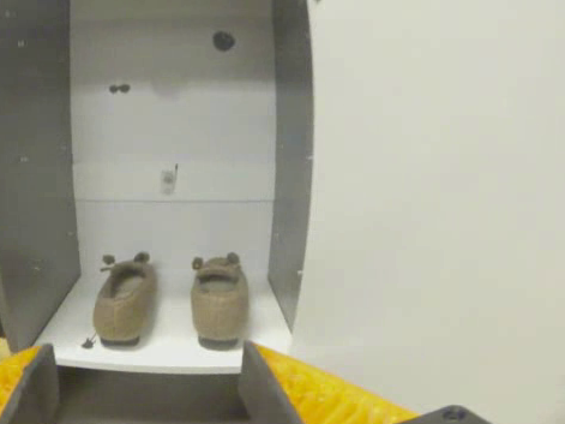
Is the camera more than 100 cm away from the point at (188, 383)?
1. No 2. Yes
1.
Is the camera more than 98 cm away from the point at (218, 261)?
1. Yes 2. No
2.
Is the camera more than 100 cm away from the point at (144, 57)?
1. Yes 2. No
2.
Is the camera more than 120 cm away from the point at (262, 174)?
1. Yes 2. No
2.
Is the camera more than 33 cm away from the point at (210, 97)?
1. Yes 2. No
1.
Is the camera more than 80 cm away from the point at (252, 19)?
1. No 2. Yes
1.
